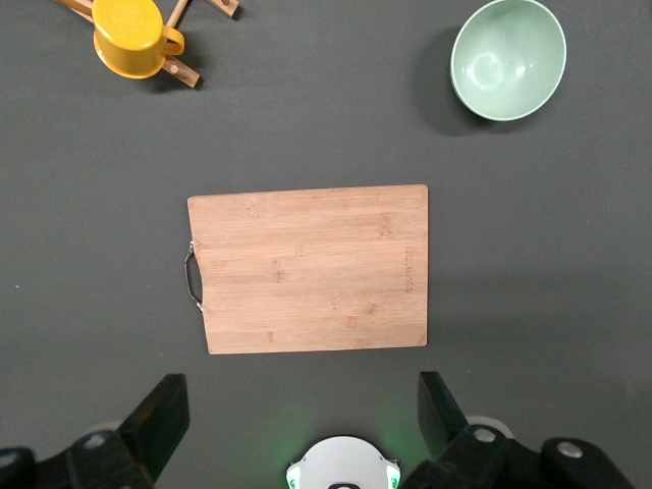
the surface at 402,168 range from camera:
54.1 cm
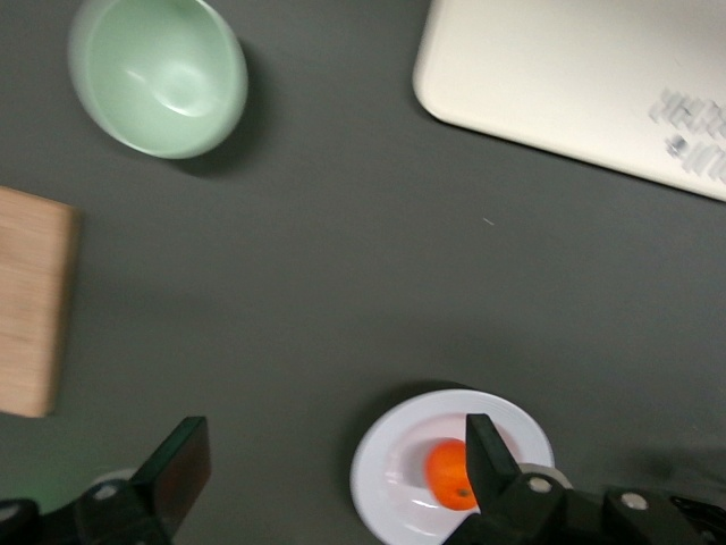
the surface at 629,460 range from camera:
51.4 cm
